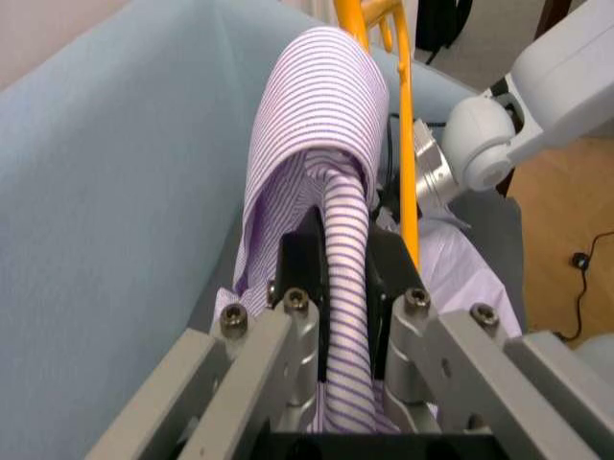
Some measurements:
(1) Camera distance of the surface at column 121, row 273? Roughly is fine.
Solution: approx. 19 inches
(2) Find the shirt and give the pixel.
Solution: column 345, row 287
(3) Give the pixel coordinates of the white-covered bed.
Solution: No white-covered bed in view, so I can't say.
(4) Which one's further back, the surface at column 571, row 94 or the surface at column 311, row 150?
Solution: the surface at column 571, row 94
